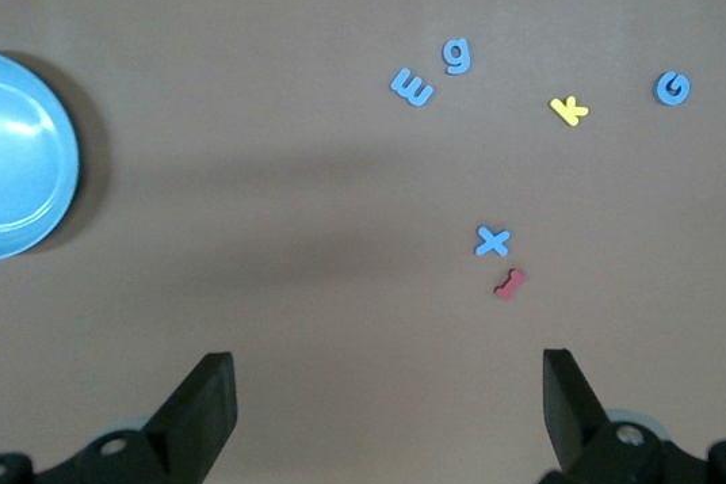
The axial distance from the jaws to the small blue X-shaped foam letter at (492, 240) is 13.9 inches.
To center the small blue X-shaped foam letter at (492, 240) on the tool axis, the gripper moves 3.2 inches to the right and 2.1 inches down.
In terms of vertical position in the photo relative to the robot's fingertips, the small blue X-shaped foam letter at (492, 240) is further up.
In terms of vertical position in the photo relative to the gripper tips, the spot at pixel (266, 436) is further down.
